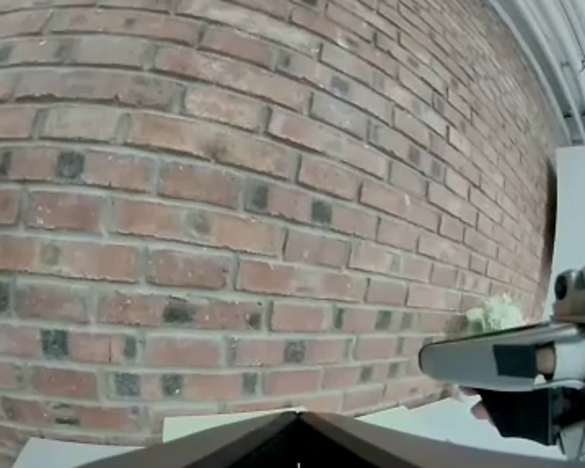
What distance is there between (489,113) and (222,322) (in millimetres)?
998

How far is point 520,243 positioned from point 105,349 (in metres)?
1.299

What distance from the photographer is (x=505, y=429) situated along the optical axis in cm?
10.4

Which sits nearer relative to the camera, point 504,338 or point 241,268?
point 504,338

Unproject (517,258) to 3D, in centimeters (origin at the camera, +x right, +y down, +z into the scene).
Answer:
(89.6, 4.6, 77.5)

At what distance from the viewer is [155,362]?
0.290 meters

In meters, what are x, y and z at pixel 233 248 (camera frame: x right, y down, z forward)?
(-0.083, 0.019, 0.346)

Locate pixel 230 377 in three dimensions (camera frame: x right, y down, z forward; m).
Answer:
(-0.100, 0.219, 0.331)

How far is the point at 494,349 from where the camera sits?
10.2 centimetres

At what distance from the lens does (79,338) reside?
9.91 inches

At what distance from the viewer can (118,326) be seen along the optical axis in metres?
0.276

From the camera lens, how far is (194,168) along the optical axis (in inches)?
13.01

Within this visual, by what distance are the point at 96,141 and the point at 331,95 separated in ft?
1.202

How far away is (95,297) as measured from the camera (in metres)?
0.268

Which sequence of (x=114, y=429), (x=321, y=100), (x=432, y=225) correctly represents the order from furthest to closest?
1. (x=432, y=225)
2. (x=321, y=100)
3. (x=114, y=429)

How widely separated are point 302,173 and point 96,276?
0.327 m

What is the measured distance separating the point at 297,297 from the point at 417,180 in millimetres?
365

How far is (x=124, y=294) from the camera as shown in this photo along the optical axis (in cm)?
28.4

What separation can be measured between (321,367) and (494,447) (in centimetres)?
45.8

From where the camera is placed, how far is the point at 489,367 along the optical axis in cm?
10.1

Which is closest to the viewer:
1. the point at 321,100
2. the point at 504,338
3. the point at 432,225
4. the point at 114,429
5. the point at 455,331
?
the point at 504,338

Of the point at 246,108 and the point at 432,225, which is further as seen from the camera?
the point at 432,225

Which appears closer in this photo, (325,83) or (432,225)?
(325,83)
